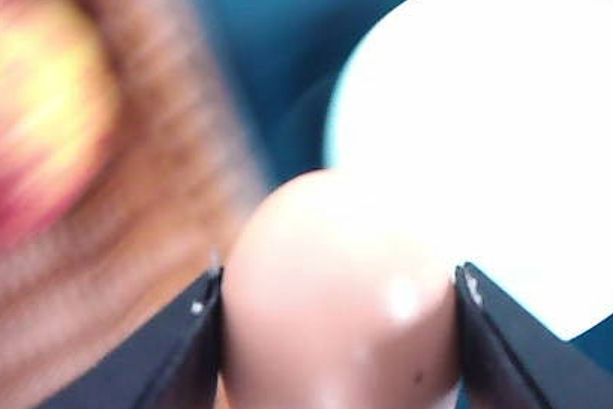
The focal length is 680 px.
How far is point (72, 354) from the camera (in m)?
0.24
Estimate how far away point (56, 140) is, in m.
0.20
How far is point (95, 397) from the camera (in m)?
0.08
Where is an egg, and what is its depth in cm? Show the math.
Pixel: (342, 367)
Edges: (224, 327), (456, 327)
Span in pixels = 456 − 224 = 232 px
True span ≈ 3.9 cm
Depth = focal length × true span ÷ span in pixels = 680 × 3.9 ÷ 232 = 11.4 cm
